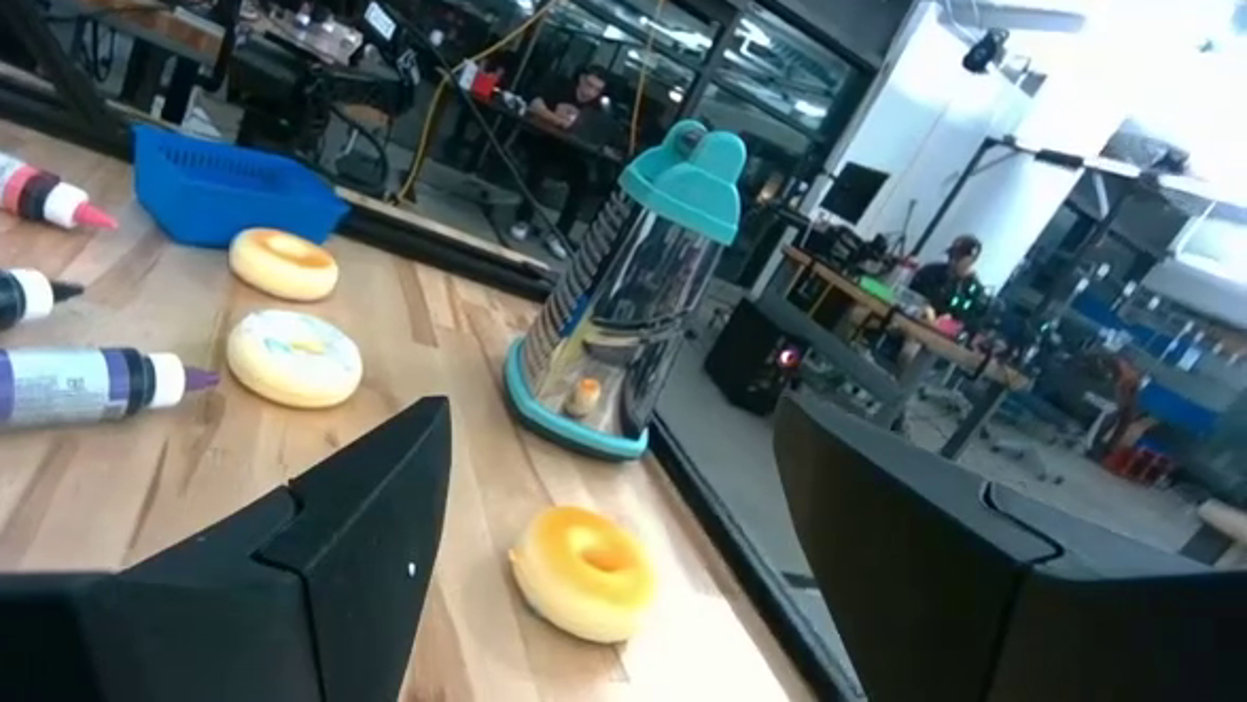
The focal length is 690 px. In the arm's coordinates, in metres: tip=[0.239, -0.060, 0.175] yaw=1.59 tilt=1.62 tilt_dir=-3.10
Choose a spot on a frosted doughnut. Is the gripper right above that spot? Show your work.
Frosted doughnut: pixel (293, 355)
Where the gripper would land: below the picture
Offset right in the picture ≈ -0.118 m
Offset up in the picture ≈ 0.286 m
Picture right, in the arm's axes = (cos(yaw), sin(yaw)) = (cos(1.59), sin(1.59)) = (-0.019, 1.000)
Picture up, in the arm's axes = (-sin(yaw), cos(yaw)) = (-1.000, -0.019)
Move = offset right · picture right + offset up · picture up = -0.118 · (-0.019, 1.000) + 0.286 · (-1.000, -0.019) = (-0.284, -0.123) m
Target = tip + move = (0.239, -0.060) + (-0.284, -0.123) = (-0.045, -0.183) m
Distance to move = √((-0.284)² + (-0.123)²) = 0.309 m
Lined up (within 0.02 m)? 0.309 ≥ 0.02, so no
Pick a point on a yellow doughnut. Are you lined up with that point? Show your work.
Yellow doughnut: pixel (580, 567)
Where the gripper would land: below the picture
Offset right in the picture ≈ 0.071 m
Offset up in the picture ≈ 0.201 m
Picture right, in the arm's axes = (cos(yaw), sin(yaw)) = (cos(1.59), sin(1.59)) = (-0.019, 1.000)
Picture up, in the arm's axes = (-sin(yaw), cos(yaw)) = (-1.000, -0.019)
Move = offset right · picture right + offset up · picture up = 0.071 · (-0.019, 1.000) + 0.201 · (-1.000, -0.019) = (-0.202, 0.067) m
Target = tip + move = (0.239, -0.060) + (-0.202, 0.067) = (0.037, 0.007) m
Distance to move = √((-0.202)² + 0.067²) = 0.213 m
Lined up (within 0.02 m)? 0.213 ≥ 0.02, so no
